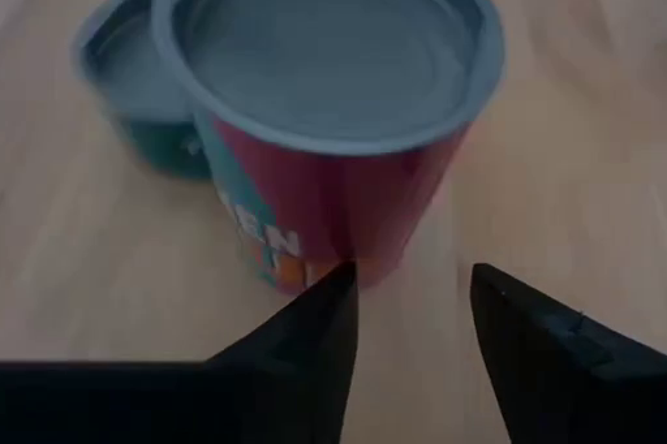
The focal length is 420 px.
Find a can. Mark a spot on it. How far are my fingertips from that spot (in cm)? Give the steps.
Where the fingertips would meet: pixel (422, 287), depth: about 11.0 cm
Can: pixel (121, 67), depth: about 13.6 cm
Forward = object depth - fingertip depth = 13.6 - 11.0 = 2.6 cm
Right of the fingertips: about -9.5 cm
Down from the fingertips: about -6.7 cm
Total distance = sqrt(forward^2 + right^2 + down^2) = sqrt(2.6^2 + (-9.5)^2 + (-6.7)^2) = 11.9 cm
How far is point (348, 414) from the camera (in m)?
0.129
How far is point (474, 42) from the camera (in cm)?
8.2
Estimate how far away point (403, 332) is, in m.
0.143
